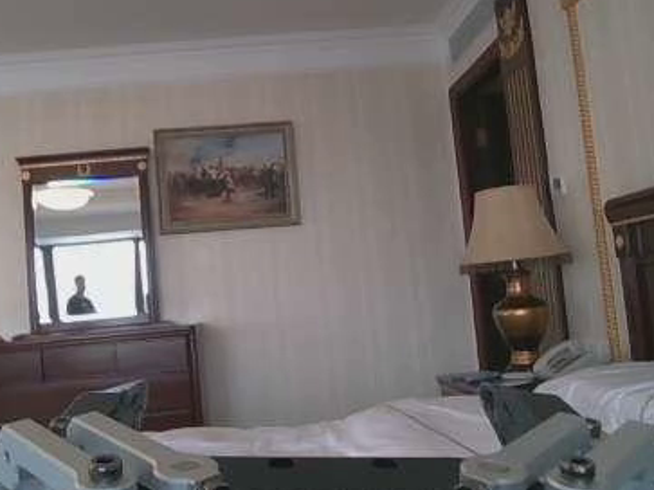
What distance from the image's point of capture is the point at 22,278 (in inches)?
152.47

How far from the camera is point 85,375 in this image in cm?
341.4

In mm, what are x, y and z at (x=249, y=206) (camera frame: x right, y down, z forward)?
(-451, -225, 4058)

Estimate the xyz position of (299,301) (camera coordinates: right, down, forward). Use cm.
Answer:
(-15.9, 32.3, 404.9)

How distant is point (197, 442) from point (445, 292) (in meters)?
2.55

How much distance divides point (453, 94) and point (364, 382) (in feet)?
5.69

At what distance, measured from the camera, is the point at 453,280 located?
13.605 feet

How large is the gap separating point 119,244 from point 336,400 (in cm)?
151.1

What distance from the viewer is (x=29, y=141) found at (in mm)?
3945

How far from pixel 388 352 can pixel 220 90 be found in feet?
5.91

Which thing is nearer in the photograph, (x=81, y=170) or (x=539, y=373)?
(x=539, y=373)

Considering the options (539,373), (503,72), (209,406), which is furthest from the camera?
(209,406)

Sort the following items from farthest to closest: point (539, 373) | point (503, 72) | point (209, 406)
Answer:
point (209, 406) > point (503, 72) > point (539, 373)

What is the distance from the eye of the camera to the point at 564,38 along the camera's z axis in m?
2.76

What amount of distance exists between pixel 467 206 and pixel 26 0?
2567 millimetres

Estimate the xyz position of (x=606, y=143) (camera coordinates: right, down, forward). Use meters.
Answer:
(0.978, -0.360, 2.534)

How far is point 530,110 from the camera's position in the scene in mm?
3087

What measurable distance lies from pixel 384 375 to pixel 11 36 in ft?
9.11

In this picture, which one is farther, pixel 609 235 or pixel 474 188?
pixel 474 188

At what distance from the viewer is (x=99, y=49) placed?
3.98 meters

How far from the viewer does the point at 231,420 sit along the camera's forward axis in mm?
3951

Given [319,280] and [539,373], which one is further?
[319,280]

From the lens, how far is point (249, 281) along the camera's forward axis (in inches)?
158.52
